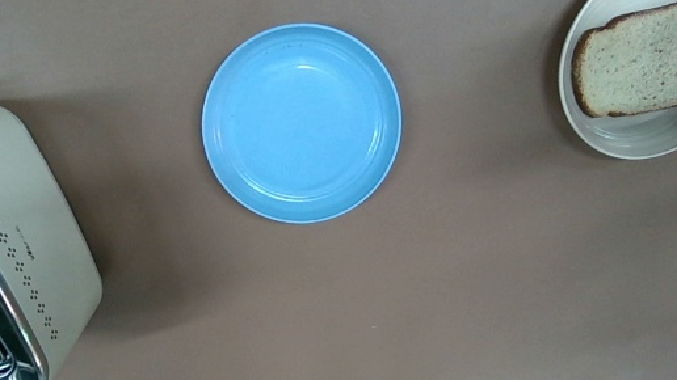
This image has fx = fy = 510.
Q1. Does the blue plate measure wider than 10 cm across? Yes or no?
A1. Yes

